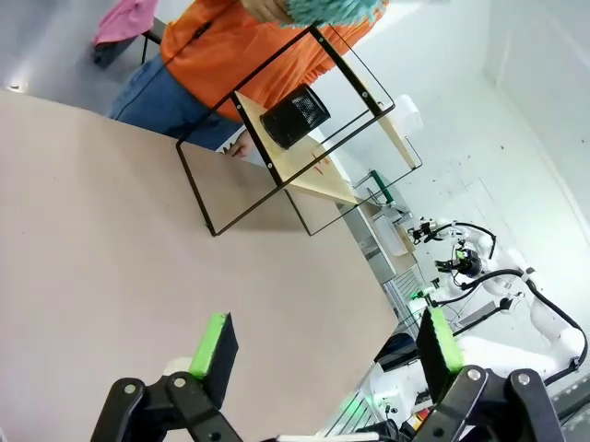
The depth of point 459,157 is 136 inches.
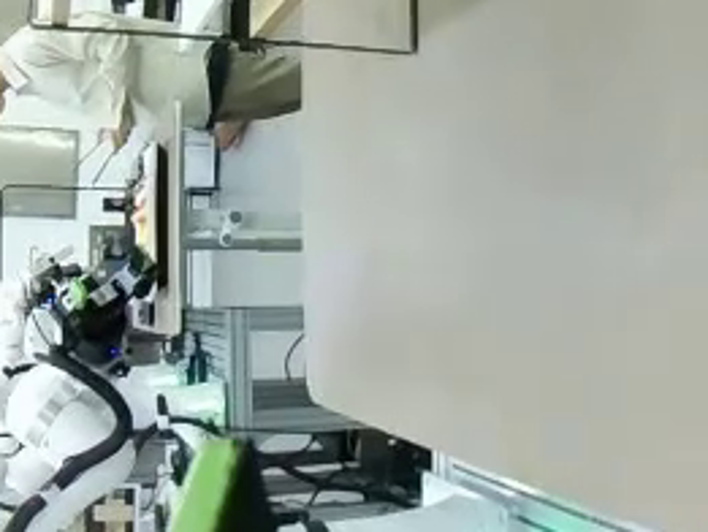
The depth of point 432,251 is 35 inches.
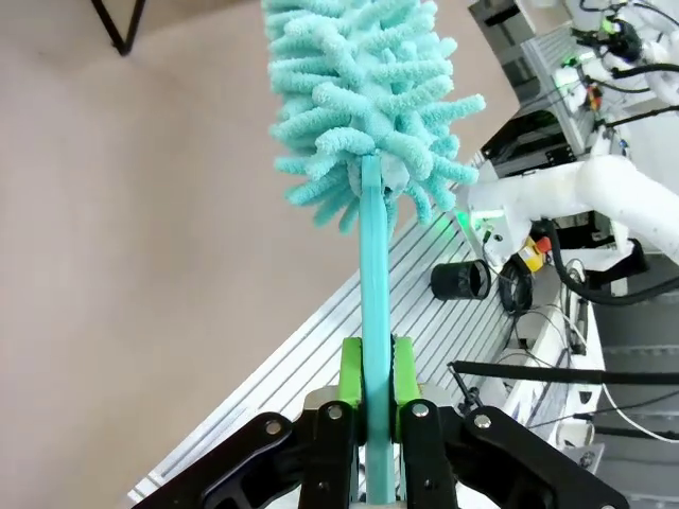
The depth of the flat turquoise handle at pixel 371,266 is 5 inches.
